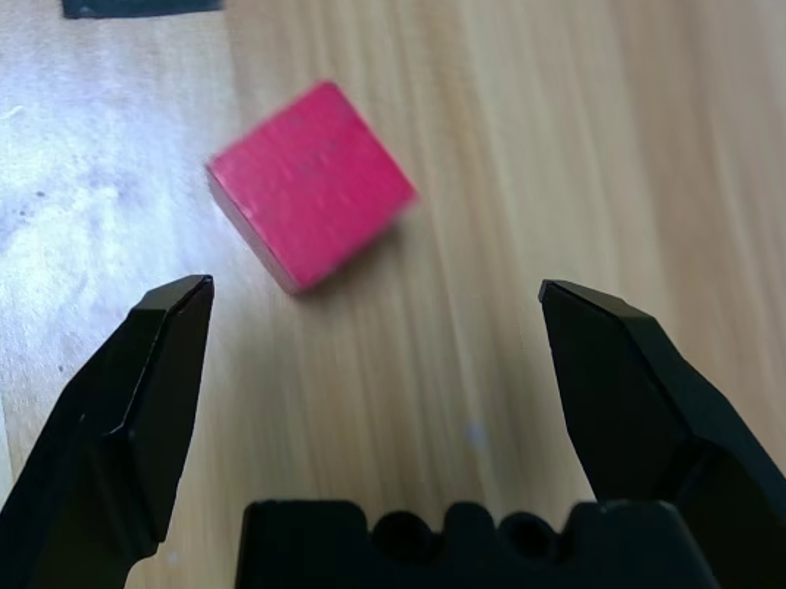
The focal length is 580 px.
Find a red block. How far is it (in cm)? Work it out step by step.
Position in the image: (309, 185)
Edges: (261, 124), (358, 250)
Apparent size = sqrt((358 - 261)**2 + (250 - 124)**2) = 159 px
Physical size ~ 4.0 cm
Distance from the camera = focal length * physical size / apparent size = 580 * 4.0 / 159 = 14.6 cm
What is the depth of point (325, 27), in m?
0.19
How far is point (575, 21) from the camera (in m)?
0.21
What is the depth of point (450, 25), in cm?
19.9
